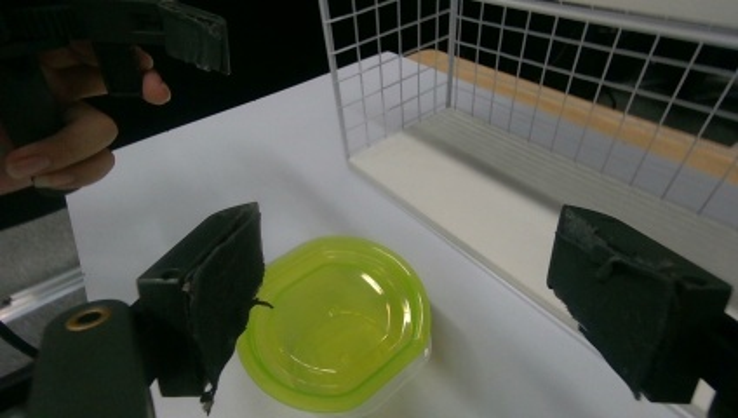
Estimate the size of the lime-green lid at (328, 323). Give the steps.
Physical size ~ 10.0 cm
Endpoints: (257, 382), (404, 262)
Size in pixels = sqrt((404 - 257)**2 + (382 - 262)**2) = 190 px
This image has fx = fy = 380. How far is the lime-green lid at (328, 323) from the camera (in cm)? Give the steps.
Distance from the camera = focal length * physical size / size in pixels = 380 * 10.0 / 190 = 20.0 cm
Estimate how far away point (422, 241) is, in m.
0.32
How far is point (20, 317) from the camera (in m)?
1.09
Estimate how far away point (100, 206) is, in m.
0.40
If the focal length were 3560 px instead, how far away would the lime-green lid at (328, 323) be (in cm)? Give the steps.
Distance from the camera = focal length * physical size / size in pixels = 3560 * 10.0 / 190 = 187.4 cm
